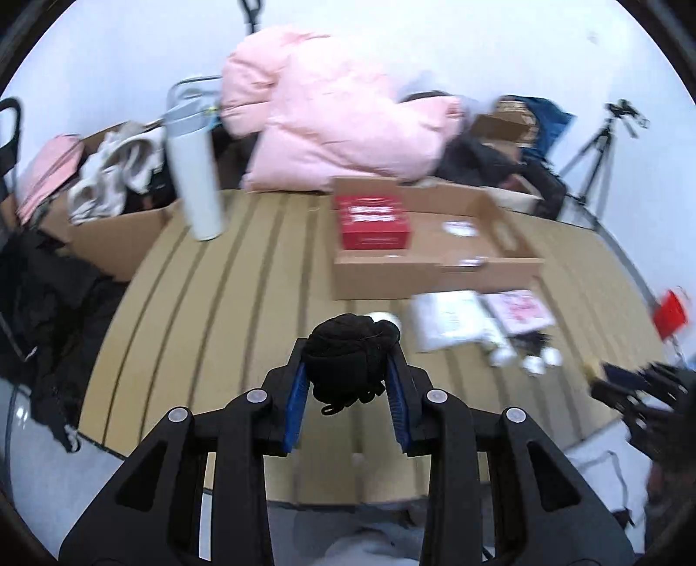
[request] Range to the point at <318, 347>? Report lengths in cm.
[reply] 10.8 cm
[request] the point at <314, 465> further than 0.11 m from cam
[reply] yes
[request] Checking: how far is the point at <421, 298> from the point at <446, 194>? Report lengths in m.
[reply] 0.276 m
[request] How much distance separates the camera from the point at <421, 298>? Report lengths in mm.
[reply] 296 mm
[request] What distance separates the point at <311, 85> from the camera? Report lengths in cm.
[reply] 39.5 cm
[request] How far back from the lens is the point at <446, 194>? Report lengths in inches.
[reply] 18.5 in
